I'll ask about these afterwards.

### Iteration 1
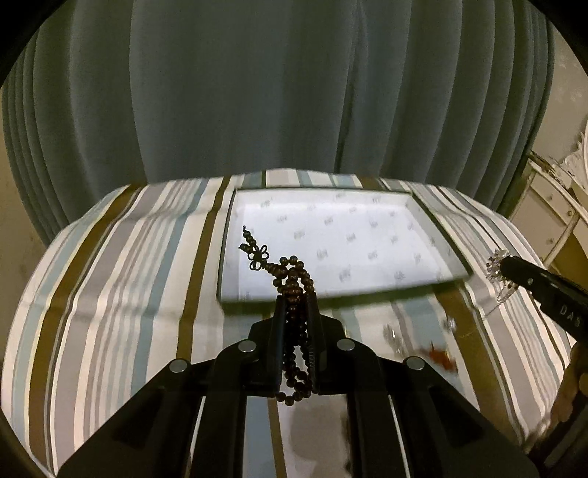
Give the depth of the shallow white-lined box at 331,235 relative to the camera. 0.327 metres or so.
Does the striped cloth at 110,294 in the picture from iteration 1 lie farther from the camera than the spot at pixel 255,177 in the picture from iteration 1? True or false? false

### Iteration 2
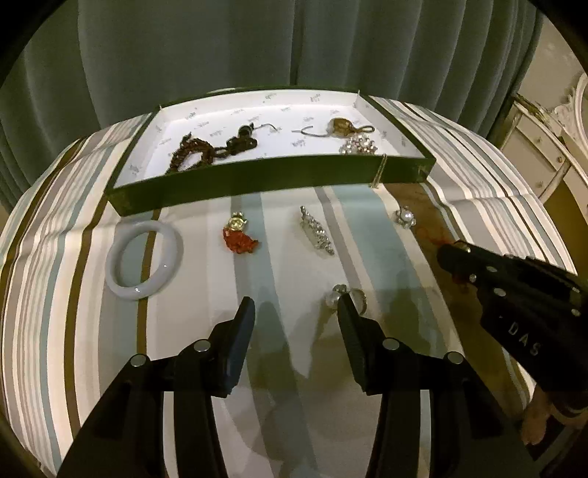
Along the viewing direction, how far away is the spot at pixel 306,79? Its depth is about 0.565 metres.
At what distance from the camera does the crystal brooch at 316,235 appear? Somewhere near 0.167 metres.
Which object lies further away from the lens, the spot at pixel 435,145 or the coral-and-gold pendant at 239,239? The spot at pixel 435,145 is more distant.

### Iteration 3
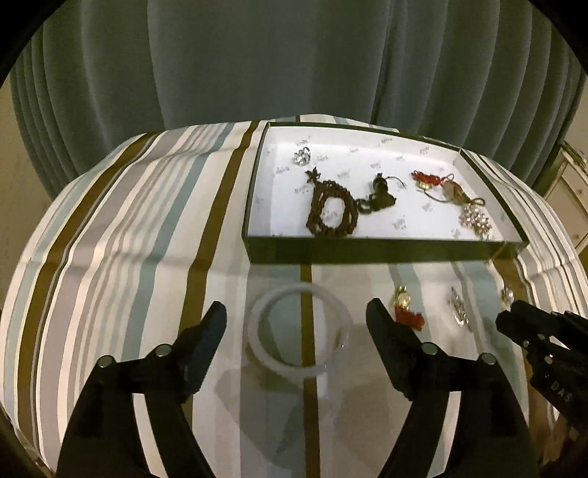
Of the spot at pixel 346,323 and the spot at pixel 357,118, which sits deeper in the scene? The spot at pixel 357,118 lies farther out.
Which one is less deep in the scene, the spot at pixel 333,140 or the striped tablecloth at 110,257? The striped tablecloth at 110,257 is closer to the camera.
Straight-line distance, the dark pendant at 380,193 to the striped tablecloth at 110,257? I get 0.293 metres.

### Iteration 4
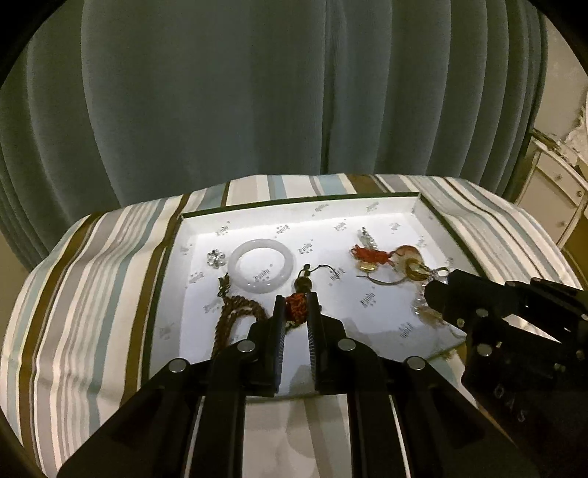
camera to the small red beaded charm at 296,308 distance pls It's 0.121 metres away.
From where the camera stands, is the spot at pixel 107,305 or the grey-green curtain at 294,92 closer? The spot at pixel 107,305 is closer to the camera.
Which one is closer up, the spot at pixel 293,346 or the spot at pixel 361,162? The closer one is the spot at pixel 293,346.
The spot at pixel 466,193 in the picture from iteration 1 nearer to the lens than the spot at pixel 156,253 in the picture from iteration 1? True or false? false
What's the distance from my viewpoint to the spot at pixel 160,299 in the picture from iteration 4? Close to 0.175 metres.

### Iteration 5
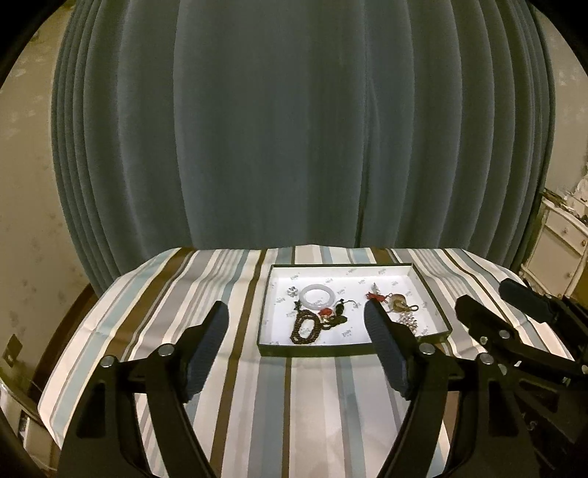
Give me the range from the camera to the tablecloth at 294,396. Maybe 0.262 metres.
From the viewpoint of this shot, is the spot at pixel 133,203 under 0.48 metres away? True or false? false
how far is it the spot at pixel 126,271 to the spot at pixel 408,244 The distance is about 1.308 metres.
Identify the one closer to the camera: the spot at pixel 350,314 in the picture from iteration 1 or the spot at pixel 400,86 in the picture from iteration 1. The spot at pixel 350,314 in the picture from iteration 1.

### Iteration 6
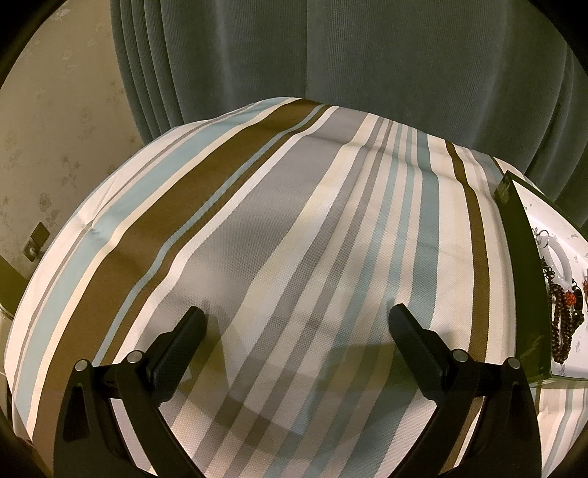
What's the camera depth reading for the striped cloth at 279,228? Maybe 0.147 metres.
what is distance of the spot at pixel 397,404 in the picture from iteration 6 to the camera Approximately 0.083 metres.
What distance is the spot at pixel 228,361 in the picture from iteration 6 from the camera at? It's about 0.099 metres away.
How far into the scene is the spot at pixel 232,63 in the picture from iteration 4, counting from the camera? That's 0.378 metres.
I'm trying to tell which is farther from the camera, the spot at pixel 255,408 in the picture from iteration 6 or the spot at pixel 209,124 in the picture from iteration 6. The spot at pixel 209,124 in the picture from iteration 6, by depth.
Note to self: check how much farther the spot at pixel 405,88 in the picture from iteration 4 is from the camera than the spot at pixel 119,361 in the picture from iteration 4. Just about 0.368 metres.
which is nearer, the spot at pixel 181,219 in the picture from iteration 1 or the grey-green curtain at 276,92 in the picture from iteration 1 The spot at pixel 181,219 in the picture from iteration 1 is nearer.
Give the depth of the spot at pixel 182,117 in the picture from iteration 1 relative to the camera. Maybe 0.526 metres.
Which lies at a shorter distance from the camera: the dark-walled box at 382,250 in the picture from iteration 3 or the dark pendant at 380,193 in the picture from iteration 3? The dark-walled box is closer to the camera.
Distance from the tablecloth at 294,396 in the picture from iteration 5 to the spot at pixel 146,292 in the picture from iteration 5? approx 0.400 metres
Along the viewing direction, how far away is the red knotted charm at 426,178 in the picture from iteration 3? The red knotted charm at 426,178 in the picture from iteration 3 sits about 0.250 metres away.
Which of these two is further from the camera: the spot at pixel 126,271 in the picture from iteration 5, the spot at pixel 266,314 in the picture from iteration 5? The spot at pixel 126,271 in the picture from iteration 5.
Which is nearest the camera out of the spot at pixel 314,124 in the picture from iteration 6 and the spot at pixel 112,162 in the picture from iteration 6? the spot at pixel 314,124 in the picture from iteration 6
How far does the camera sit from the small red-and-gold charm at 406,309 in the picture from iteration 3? 0.153 metres.
